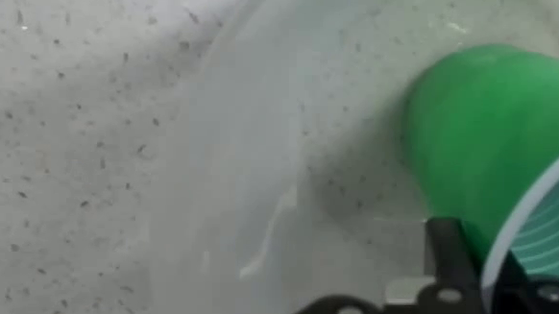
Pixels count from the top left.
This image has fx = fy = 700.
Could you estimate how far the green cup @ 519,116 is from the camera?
It's roughly 15.8 cm from the lens.
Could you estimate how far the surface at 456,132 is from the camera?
It's roughly 18.3 cm from the lens.
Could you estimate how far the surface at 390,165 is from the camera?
It's roughly 25.8 cm from the lens.
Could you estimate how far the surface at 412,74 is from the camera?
It's roughly 24.4 cm from the lens.
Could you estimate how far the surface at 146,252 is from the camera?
It's roughly 26.6 cm from the lens.
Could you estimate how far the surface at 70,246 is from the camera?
It's roughly 26.1 cm from the lens.
